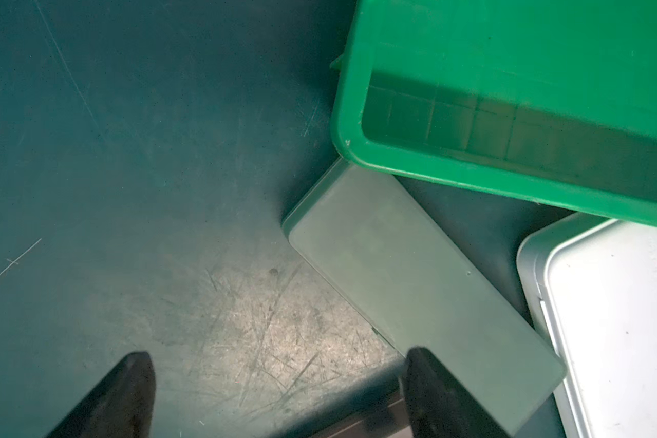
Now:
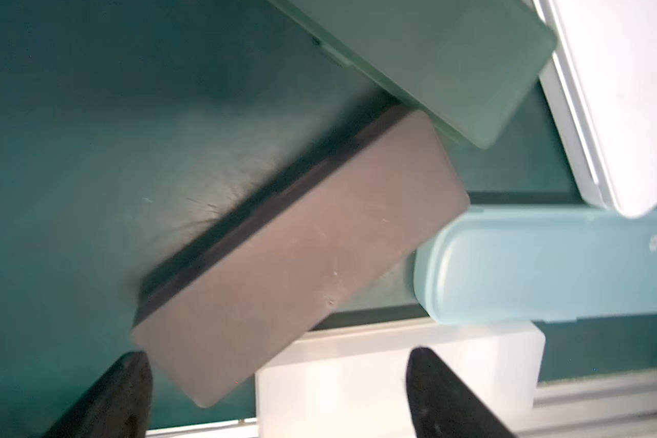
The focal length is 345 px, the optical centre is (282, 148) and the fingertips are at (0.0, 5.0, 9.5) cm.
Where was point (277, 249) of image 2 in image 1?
out of view
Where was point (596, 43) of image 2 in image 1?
[599, 379]
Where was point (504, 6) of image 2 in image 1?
[525, 337]
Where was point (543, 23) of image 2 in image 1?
[556, 354]
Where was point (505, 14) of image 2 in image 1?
[524, 342]
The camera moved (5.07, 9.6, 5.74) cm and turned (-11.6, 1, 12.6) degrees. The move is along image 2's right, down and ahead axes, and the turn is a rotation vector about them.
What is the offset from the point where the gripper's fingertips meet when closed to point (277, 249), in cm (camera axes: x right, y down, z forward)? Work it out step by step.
Same point in image 1: out of view, so can't triangulate
Depth by eye ≈ 18.2 cm
Right of the camera ≈ -0.2 cm
Down from the camera ≈ 5.0 cm
From the fingertips = (right, down, depth) - fingertips = (-0.2, 5.0, 18.2) - (0.0, 5.0, 9.5) = (-0.2, 0.0, 8.7) cm
Between the fingers? no
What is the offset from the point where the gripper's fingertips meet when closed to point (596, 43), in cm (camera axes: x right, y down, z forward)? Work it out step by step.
Same point in image 1: (599, 379)
Lens distortion: small, but non-square pixels can throw off triangulation
Depth by eye ≈ 18.0 cm
Right of the camera ≈ 16.4 cm
Down from the camera ≈ -5.2 cm
From the fingertips = (right, down, depth) - fingertips = (16.4, -5.2, 18.0) - (0.0, 5.0, 9.5) = (16.4, -10.2, 8.5) cm
Between the fingers? no
